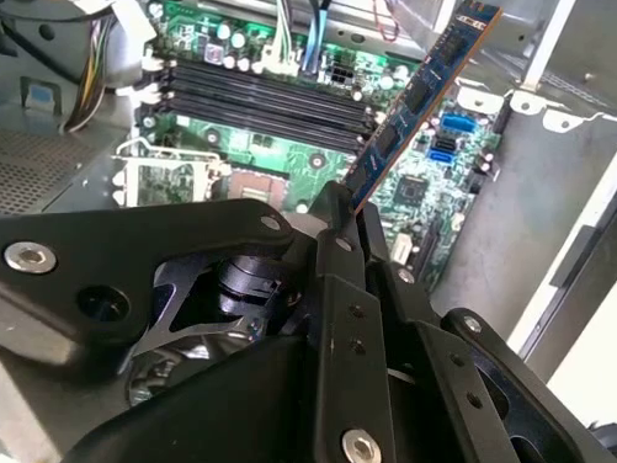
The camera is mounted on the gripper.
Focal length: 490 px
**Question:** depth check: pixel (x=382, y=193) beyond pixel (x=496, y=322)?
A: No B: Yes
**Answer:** B

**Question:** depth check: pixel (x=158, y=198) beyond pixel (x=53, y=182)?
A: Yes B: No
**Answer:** A

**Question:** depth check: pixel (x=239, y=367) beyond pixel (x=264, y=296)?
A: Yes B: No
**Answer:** B

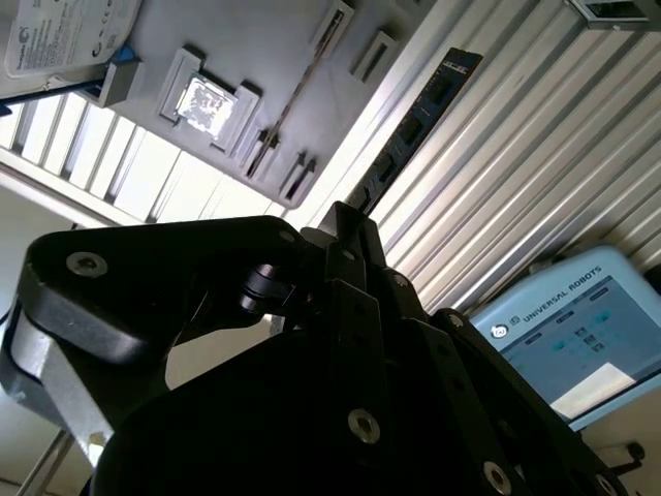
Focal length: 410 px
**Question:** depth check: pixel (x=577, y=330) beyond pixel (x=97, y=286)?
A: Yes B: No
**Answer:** A

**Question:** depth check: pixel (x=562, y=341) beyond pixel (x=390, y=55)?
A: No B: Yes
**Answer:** B

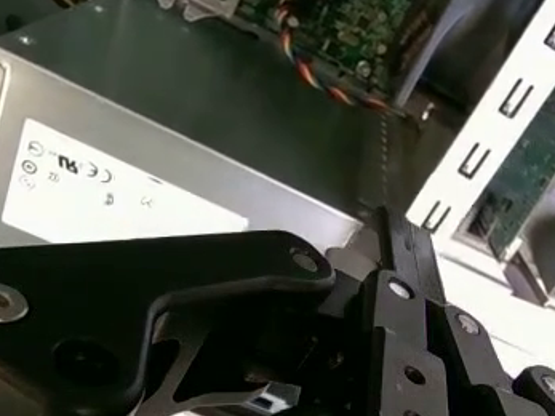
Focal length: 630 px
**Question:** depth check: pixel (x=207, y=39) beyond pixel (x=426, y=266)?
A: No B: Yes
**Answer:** B

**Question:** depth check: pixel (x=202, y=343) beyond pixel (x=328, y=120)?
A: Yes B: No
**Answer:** B

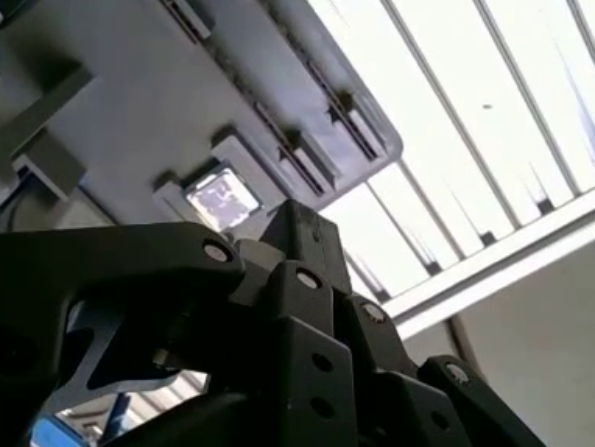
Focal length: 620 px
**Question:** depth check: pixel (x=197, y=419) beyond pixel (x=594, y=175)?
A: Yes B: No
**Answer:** B

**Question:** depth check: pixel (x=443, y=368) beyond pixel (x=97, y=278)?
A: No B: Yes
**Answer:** B

